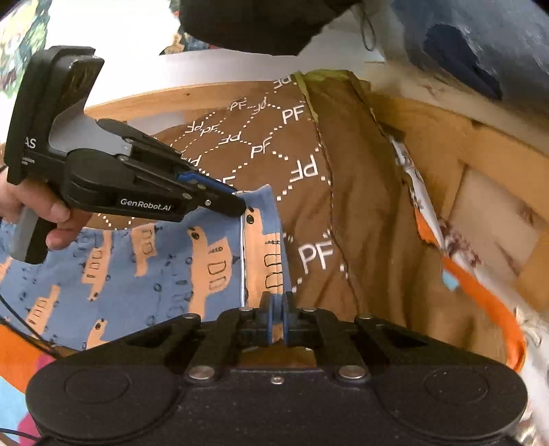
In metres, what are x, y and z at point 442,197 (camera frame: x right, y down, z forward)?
(0.227, -0.056, 0.303)

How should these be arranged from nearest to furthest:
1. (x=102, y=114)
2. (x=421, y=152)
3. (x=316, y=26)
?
(x=316, y=26), (x=421, y=152), (x=102, y=114)

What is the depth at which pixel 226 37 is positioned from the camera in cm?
26.7

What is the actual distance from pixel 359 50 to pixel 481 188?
46.4 cm

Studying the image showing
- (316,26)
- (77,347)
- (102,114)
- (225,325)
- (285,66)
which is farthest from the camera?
(285,66)

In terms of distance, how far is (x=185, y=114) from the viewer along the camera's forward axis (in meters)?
0.469

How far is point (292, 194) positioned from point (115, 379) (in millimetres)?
245

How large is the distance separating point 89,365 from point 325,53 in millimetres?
660

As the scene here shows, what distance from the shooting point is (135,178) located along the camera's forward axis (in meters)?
0.131

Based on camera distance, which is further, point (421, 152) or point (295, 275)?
point (421, 152)

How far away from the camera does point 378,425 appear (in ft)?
0.129

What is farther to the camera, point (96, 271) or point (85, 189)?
point (96, 271)

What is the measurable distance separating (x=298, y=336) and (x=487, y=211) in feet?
0.983

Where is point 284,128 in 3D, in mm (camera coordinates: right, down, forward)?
(8, -146, 321)

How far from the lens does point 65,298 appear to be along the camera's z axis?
228mm

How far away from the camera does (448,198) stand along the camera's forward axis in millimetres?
298

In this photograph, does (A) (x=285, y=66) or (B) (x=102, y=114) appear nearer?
(B) (x=102, y=114)

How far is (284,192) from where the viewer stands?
0.906 ft

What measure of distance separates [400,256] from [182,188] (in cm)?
17.2

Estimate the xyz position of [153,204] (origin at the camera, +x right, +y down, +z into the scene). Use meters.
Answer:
(-0.077, -0.020, 0.144)

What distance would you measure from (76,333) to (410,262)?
333mm

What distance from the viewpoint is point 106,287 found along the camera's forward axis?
9.53 inches

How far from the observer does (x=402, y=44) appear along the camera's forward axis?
242 millimetres
